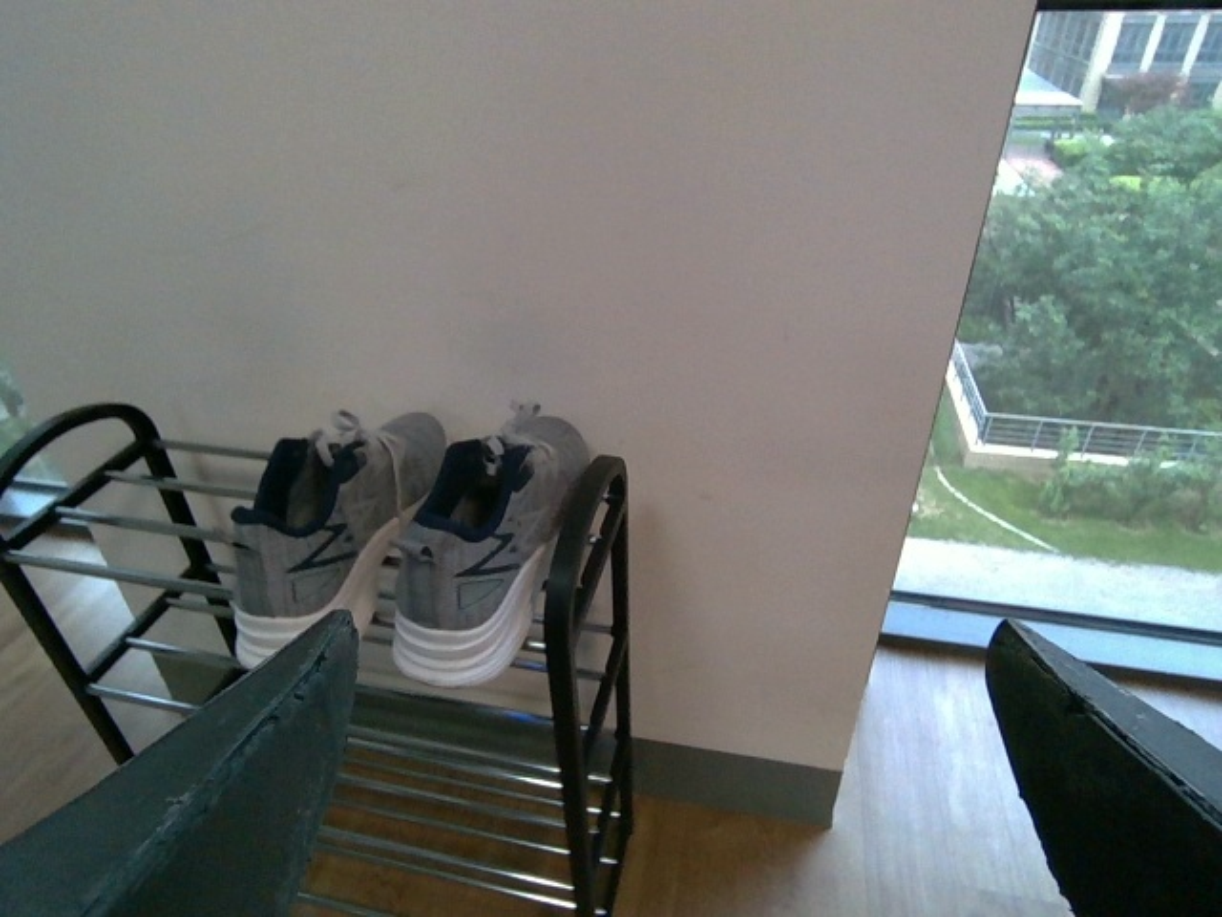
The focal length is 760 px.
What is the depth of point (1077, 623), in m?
1.174
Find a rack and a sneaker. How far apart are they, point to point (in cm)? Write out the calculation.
Rack: pixel (434, 803), depth ≈ 94.0 cm
Sneaker: pixel (337, 491), depth ≈ 50.5 cm
Gap across the image ≈ 40.3 cm
Depth gap = 94.0 − 50.5 = 43.5 cm
Distance = √(gap across the image² + depth gap²) = √(40.3² + 43.5²) = 59.3 cm
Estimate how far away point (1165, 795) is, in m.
0.071
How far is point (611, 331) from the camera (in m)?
0.604
